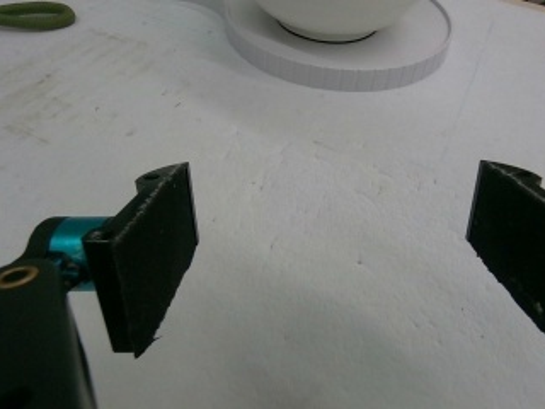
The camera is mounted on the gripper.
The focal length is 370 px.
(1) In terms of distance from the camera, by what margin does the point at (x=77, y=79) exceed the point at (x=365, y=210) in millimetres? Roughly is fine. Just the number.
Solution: 65
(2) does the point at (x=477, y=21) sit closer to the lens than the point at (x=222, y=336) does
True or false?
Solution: false
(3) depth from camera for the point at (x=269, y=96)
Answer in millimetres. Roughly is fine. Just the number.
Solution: 224
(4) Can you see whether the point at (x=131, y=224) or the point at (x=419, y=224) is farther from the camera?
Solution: point at (x=419, y=224)
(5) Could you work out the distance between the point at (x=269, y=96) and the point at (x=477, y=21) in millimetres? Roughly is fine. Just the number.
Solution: 211
